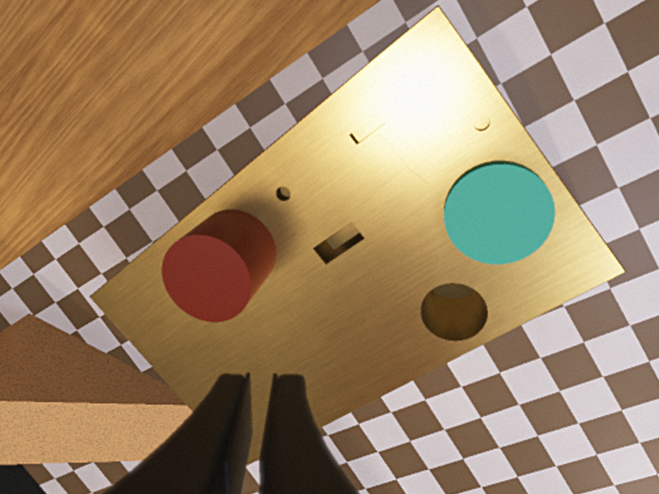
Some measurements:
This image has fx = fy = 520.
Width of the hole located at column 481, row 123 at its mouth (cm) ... 0.6 cm
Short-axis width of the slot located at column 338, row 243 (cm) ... 0.9 cm
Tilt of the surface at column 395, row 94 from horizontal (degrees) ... 0 deg
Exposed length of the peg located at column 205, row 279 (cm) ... 3.2 cm
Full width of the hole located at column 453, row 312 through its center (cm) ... 2.7 cm
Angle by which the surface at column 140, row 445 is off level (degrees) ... 34 deg
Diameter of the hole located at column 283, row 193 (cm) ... 0.6 cm
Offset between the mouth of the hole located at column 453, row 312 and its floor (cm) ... 3.9 cm
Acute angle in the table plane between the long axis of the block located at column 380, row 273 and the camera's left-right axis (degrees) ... 39 deg
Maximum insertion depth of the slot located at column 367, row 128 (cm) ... 0.6 cm
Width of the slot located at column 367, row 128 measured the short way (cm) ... 0.5 cm
